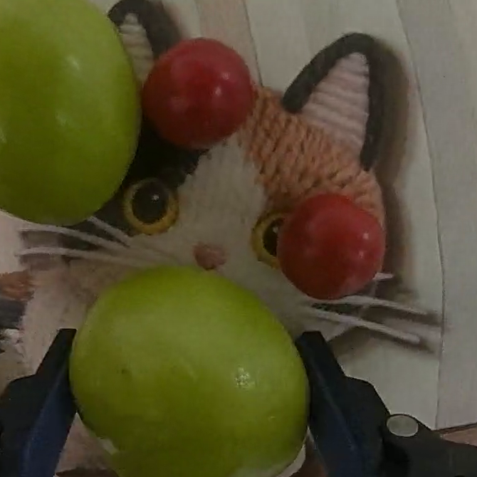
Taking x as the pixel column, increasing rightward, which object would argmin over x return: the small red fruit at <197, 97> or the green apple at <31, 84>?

the green apple

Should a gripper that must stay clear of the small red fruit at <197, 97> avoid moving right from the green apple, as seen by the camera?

yes

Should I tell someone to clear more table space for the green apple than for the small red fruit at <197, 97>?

yes

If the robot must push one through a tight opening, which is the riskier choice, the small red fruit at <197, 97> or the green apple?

the green apple

